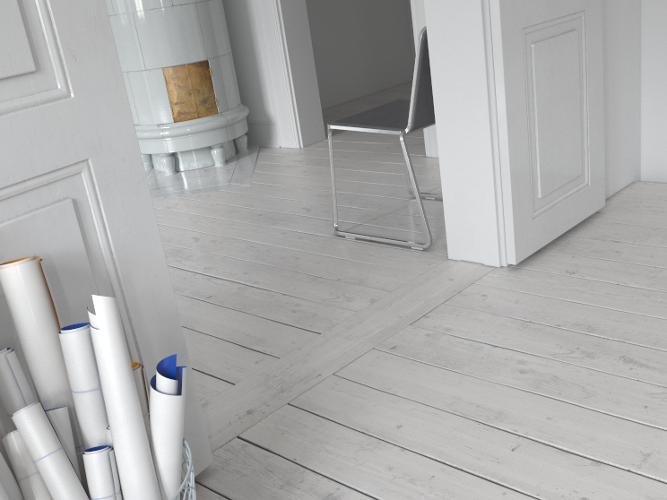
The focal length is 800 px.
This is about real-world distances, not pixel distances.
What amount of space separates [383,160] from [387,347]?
2268 mm

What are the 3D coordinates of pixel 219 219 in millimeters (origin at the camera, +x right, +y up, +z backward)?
(-543, 146, -3792)

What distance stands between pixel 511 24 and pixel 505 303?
2.79 feet

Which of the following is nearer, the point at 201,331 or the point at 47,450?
the point at 47,450

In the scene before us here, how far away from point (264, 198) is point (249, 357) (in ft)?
5.83

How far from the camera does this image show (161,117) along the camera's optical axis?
15.4ft

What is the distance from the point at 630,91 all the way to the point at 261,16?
2417mm

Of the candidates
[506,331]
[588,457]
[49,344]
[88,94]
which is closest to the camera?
[49,344]

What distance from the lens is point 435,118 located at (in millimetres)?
2701

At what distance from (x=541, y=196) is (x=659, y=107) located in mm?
959

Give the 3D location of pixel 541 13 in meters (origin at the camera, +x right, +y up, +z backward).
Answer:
(0.66, 0.75, -2.56)

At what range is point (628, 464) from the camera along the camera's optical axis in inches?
64.1

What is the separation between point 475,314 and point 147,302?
1.14 meters

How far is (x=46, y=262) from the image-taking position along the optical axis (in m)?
1.41

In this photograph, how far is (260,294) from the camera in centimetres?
281

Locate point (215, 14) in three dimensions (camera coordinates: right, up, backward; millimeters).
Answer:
(-685, 1366, -4683)

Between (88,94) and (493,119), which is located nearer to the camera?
(88,94)

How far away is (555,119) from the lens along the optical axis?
2.72 meters

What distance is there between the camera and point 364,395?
6.71ft

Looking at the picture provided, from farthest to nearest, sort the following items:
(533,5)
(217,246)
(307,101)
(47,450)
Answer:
(307,101)
(217,246)
(533,5)
(47,450)

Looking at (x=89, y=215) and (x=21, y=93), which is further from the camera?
(x=89, y=215)

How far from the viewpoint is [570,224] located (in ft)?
9.54

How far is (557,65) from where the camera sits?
268 centimetres
